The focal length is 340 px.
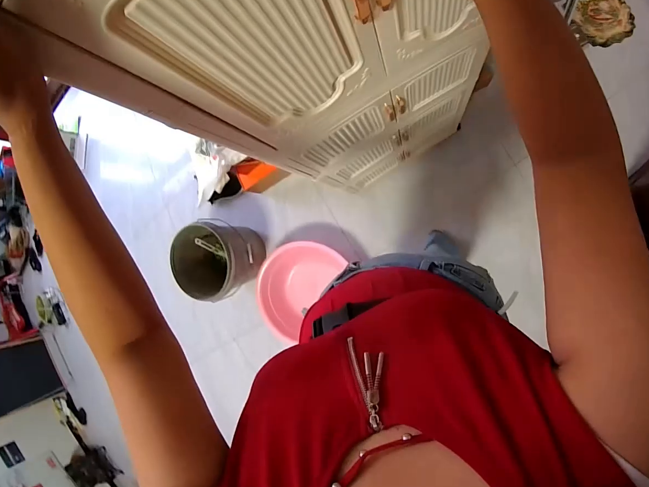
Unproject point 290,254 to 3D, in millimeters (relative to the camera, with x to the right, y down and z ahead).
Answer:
(-148, 48, 1464)

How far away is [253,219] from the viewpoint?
1600 mm

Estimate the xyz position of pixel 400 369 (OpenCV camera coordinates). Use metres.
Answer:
(0.056, 0.101, 0.249)

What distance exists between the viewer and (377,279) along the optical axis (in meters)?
0.42

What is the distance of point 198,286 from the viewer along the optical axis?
136.2 centimetres

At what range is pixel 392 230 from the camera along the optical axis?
140.3cm

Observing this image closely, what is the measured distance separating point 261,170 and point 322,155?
718mm

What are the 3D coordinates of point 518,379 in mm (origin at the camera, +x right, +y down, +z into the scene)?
(123, 96, 186)

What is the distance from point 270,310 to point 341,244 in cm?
42.6

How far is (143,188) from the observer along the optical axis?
1.75m

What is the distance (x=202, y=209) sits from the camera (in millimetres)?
1630

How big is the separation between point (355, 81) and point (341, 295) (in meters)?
0.31

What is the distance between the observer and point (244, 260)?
4.367ft

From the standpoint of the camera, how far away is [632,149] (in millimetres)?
997

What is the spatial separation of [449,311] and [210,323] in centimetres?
161.3

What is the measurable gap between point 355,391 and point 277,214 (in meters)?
1.34

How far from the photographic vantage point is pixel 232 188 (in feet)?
4.96
